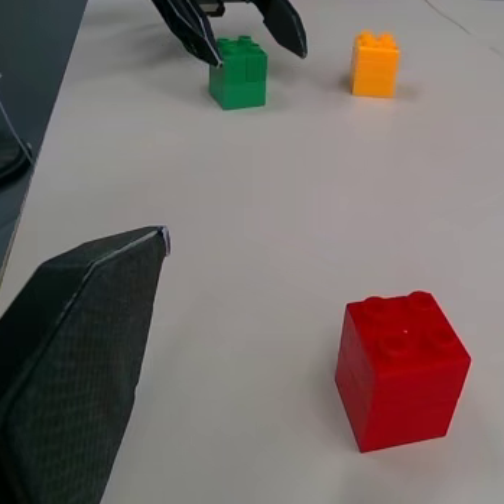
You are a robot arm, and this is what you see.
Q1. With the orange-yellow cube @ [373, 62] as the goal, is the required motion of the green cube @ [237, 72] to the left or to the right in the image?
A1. right

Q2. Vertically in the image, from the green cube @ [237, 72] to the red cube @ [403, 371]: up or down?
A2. down

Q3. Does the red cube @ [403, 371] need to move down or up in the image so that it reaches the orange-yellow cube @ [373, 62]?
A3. up

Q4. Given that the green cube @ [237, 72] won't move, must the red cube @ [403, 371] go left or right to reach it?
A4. left

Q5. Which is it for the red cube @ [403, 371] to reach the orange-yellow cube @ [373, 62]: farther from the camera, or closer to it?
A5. farther

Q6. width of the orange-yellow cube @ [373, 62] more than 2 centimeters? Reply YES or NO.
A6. YES

